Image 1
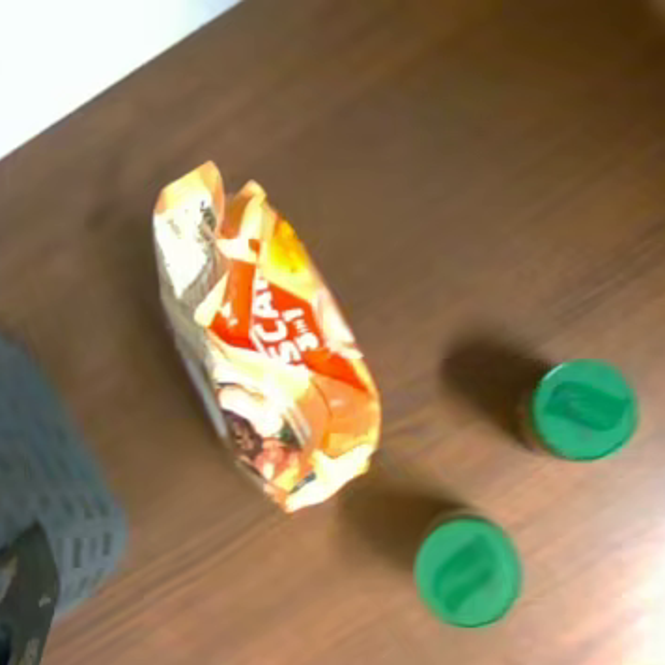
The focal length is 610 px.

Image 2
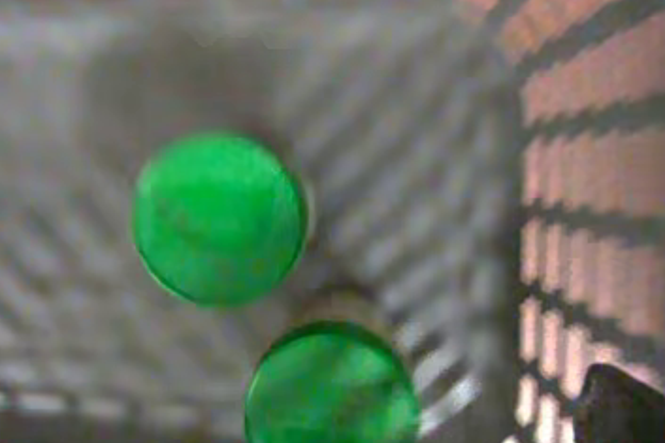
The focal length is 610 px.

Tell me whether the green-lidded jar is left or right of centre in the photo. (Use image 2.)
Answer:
left
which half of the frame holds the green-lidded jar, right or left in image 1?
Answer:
right
